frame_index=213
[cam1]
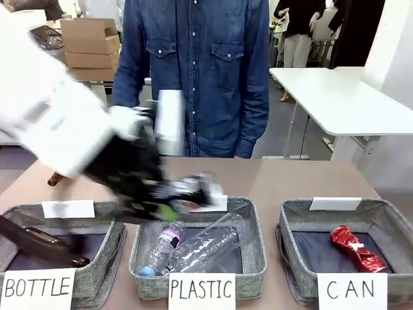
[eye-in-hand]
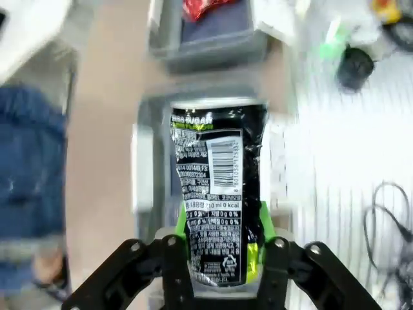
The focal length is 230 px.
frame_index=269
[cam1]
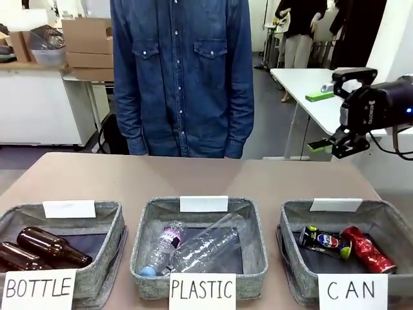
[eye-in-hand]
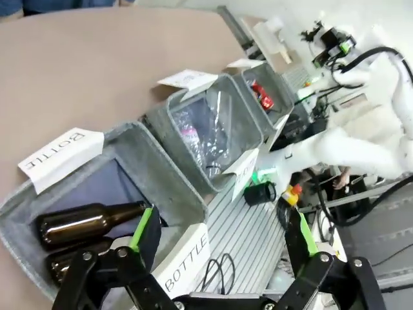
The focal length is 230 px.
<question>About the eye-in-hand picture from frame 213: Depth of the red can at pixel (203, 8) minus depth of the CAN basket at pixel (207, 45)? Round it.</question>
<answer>10 cm.</answer>
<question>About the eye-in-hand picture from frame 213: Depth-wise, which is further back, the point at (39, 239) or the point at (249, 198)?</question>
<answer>The point at (39, 239).</answer>
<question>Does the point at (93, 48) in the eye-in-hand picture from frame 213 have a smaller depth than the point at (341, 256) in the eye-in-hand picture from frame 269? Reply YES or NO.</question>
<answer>YES.</answer>
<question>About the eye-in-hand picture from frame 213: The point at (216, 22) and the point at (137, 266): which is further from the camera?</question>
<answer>The point at (216, 22).</answer>
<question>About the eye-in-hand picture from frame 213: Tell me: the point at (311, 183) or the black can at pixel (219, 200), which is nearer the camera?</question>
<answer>The black can at pixel (219, 200).</answer>
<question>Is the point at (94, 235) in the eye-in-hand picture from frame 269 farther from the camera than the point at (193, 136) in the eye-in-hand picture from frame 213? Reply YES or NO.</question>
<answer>YES.</answer>
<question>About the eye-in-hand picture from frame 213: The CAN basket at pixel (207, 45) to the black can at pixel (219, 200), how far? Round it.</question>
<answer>34 cm.</answer>
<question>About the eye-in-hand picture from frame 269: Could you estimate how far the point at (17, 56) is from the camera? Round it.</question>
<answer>32 cm.</answer>
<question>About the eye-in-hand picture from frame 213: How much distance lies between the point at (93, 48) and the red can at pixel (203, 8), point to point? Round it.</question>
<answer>37 cm.</answer>
